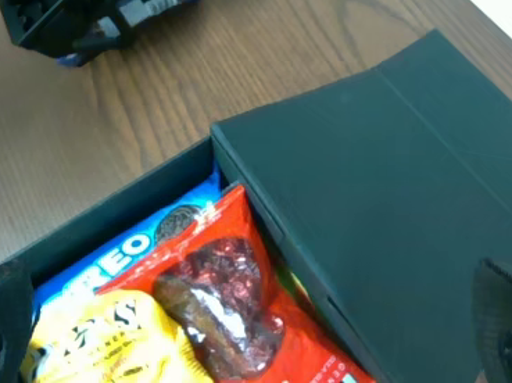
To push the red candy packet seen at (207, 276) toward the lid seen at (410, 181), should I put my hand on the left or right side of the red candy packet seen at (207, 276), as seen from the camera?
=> Left.
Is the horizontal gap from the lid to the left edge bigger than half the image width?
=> Yes.
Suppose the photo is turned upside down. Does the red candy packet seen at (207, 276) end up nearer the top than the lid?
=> Yes.
